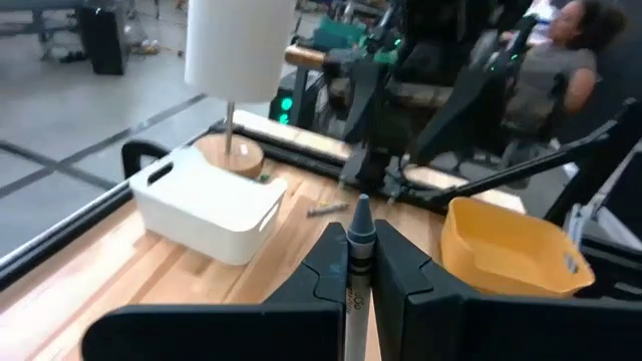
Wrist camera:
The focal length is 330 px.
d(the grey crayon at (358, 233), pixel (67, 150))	2.53 m.
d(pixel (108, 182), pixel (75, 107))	1.09 m.
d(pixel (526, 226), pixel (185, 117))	2.70 m.
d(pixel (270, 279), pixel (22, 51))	4.17 m.
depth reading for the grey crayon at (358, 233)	0.09 m.
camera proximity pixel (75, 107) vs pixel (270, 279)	Pixel (270, 279).
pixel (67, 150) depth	2.03 m.
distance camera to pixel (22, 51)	3.14 m.
